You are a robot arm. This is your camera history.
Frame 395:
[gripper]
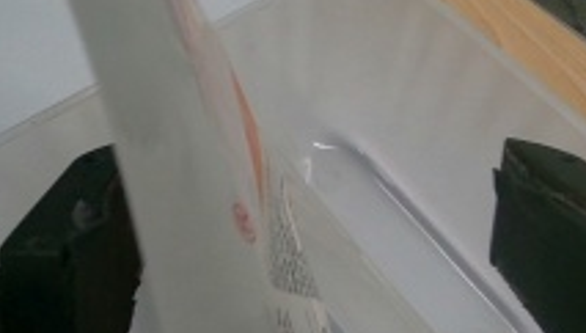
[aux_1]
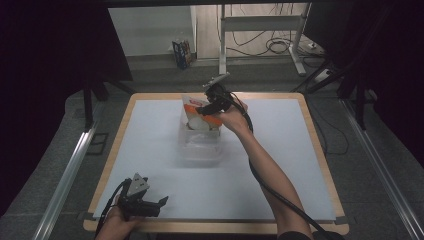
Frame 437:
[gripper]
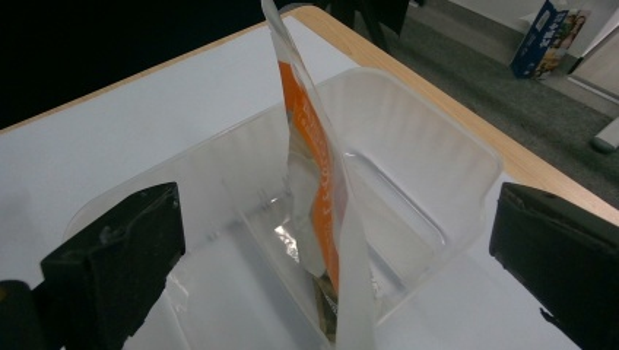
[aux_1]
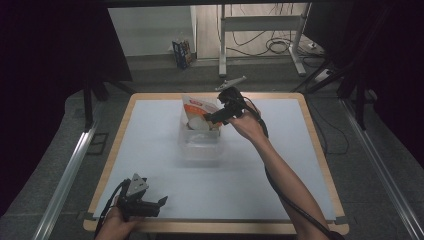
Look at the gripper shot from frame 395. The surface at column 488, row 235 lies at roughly 227 millimetres from the camera.
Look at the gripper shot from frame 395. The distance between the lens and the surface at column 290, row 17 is 205 millimetres.
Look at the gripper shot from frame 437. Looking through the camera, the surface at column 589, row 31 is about 1142 millimetres away.
